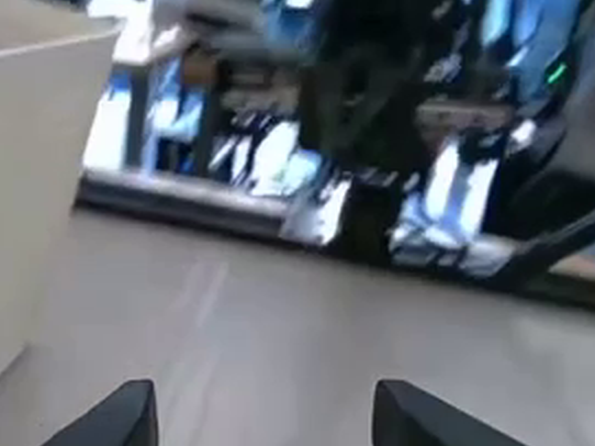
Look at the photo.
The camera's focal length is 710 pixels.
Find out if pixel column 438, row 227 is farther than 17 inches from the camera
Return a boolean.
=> true
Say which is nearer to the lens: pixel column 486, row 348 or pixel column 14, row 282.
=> pixel column 14, row 282
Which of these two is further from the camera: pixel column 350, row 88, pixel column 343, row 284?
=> pixel column 343, row 284
